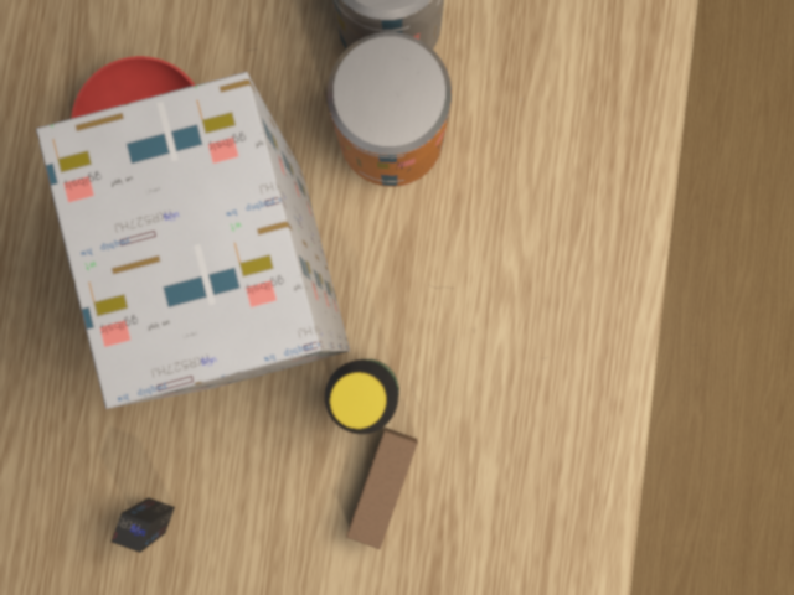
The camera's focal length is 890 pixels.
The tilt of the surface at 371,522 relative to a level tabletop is 0 degrees.
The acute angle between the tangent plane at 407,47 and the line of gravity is 89 degrees.
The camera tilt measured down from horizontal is 86 degrees.
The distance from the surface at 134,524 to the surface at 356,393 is 182 millimetres.
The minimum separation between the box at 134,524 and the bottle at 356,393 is 133 millimetres.
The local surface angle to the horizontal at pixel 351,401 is 0 degrees.
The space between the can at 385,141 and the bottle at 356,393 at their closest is 121 millimetres.
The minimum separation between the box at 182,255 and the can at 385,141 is 31 millimetres.
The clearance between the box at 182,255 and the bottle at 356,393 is 8 millimetres.
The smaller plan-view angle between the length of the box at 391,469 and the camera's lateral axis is 70 degrees.
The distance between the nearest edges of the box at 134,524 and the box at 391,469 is 121 millimetres.
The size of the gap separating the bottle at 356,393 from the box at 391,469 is 6 millimetres.
